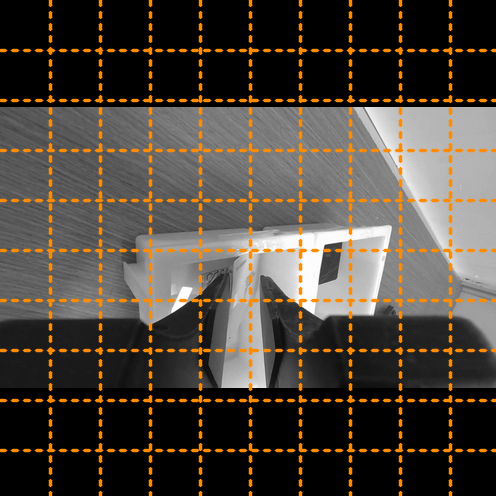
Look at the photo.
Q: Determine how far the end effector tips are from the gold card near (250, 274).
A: roughly 63 millimetres
